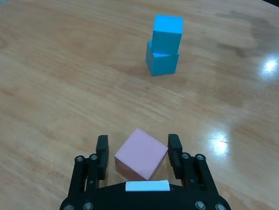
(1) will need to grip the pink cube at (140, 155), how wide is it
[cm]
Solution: Roughly 3.1 cm.
